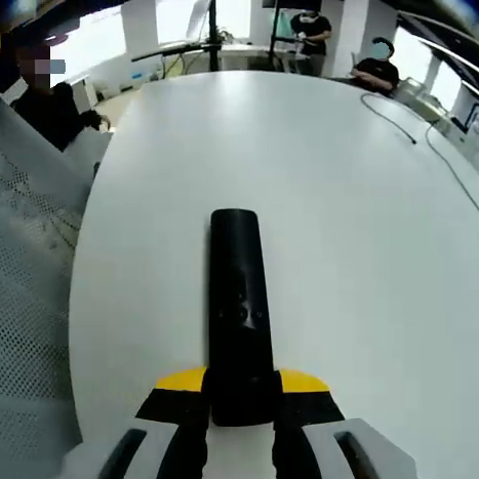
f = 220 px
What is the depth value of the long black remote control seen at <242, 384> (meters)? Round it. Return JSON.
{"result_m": 0.10}
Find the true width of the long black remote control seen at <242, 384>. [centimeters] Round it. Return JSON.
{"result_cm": 4}
